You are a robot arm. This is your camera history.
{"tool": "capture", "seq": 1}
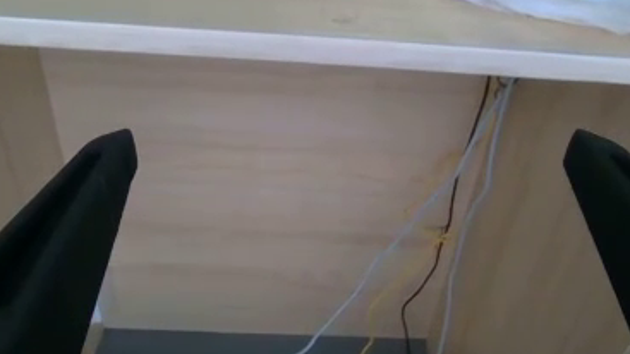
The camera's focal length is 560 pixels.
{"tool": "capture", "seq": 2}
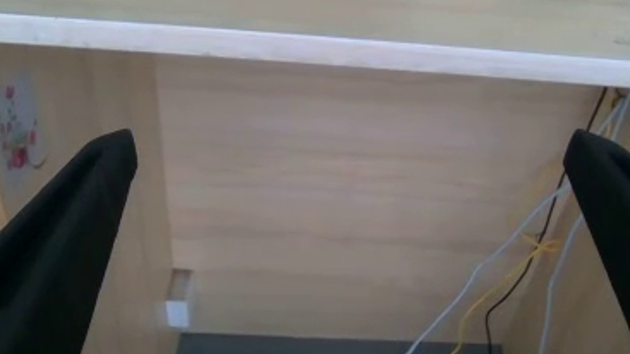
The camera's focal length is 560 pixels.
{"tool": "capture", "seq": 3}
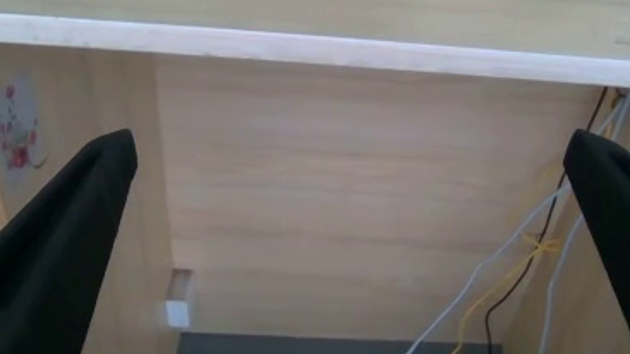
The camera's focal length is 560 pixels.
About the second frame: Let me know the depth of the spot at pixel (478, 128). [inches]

37.1in

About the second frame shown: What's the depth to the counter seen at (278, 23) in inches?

13.4in

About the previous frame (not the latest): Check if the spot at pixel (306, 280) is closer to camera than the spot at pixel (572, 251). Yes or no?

no

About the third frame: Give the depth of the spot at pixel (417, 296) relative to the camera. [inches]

47.5in

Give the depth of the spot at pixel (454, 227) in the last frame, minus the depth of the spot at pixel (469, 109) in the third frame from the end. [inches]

6.4in

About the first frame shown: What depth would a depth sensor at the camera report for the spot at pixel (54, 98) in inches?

35.9in

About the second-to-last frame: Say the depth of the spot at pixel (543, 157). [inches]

38.4in

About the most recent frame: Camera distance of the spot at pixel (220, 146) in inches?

37.7in

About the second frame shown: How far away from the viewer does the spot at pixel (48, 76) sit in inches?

19.5in

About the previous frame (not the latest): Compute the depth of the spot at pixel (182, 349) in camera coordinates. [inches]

48.3in

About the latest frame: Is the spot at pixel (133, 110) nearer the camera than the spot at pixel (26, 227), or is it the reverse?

the spot at pixel (26, 227)

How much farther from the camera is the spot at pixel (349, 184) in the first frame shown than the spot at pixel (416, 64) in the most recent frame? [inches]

27.0in

